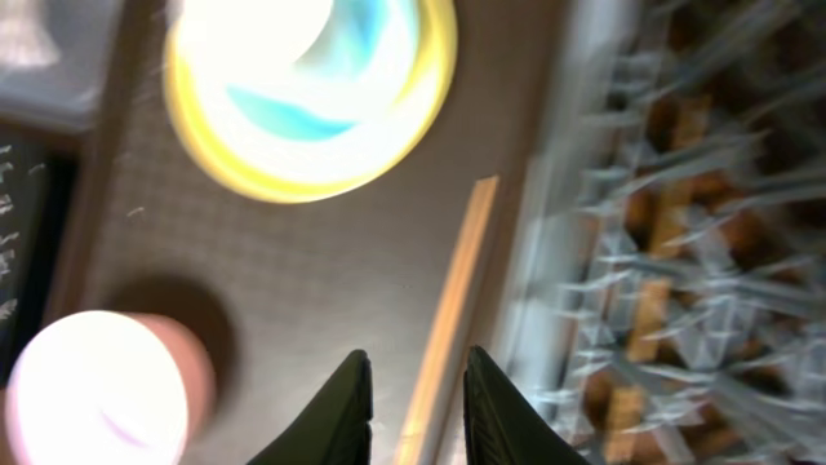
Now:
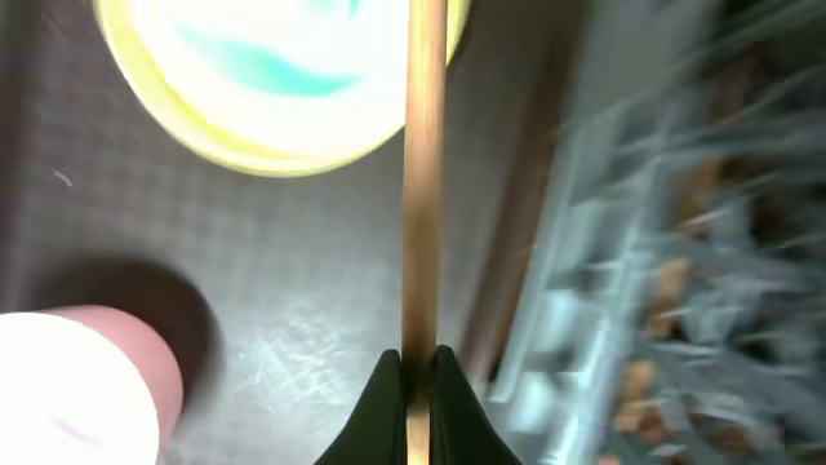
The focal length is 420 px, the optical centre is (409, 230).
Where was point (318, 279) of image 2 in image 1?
[327, 297]
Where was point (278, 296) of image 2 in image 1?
[293, 312]
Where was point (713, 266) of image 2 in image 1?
[701, 285]
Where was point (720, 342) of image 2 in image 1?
[719, 365]
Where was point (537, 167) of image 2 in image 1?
[519, 193]
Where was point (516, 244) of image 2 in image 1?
[503, 265]
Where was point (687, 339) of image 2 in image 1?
[682, 360]
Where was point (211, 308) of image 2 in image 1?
[238, 321]
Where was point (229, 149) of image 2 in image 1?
[258, 185]
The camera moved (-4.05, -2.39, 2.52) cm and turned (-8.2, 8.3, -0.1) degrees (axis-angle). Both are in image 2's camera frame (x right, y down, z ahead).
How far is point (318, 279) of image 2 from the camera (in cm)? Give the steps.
Match in image 1: (327, 297)
Lens distortion: small
Without the rotation = (327, 297) rotated by (8.2, -8.3, 0.1) degrees = (263, 237)
Parallax in x = 263 - 318 = -55 px
Pixels from centre = 263 - 409 = -146 px
Depth = (focal length · move right - pixels from centre · move ahead) / parallax = (420 · (-4.05) - (-146) · 2.52) / (-55) = (-1701 - (-367.92)) / (-55) = -1333.08 / (-55) = 24.2 cm
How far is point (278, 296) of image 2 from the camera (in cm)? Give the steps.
Match in image 1: (293, 312)
Lens distortion: small
Without the rotation = (293, 312) rotated by (8.2, -8.3, 0.1) degrees = (227, 253)
Parallax in x = 227 - 278 = -51 px
Pixels from centre = 227 - 409 = -182 px
Depth = (focal length · move right - pixels from centre · move ahead) / parallax = (420 · (-4.05) - (-182) · 2.52) / (-51) = (-1701 - (-458.64)) / (-51) = -1242.36 / (-51) = 24.4 cm
